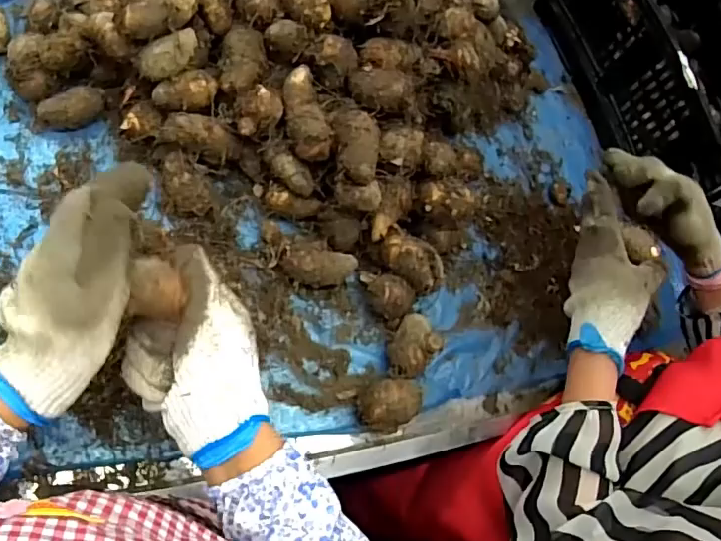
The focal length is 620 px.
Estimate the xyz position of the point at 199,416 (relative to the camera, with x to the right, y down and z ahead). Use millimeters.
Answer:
(-95, 88, 351)

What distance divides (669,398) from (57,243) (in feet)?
1.69

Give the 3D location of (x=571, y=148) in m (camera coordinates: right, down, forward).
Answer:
(0.325, -0.185, 0.867)

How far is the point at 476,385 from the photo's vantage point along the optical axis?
2.140ft

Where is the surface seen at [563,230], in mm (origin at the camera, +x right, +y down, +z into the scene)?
(268, -58, 765)

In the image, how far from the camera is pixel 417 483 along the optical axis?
0.74m

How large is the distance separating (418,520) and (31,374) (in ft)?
1.82

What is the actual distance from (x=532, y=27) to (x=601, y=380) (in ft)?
2.09

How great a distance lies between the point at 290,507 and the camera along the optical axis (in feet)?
1.15

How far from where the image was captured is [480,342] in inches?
26.38

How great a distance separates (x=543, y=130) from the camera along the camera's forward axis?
845 mm

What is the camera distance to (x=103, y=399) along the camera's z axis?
1.535ft

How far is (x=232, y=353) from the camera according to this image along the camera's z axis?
359mm

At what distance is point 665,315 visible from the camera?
0.90m

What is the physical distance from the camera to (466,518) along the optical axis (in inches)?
25.74

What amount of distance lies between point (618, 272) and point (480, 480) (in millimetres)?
276
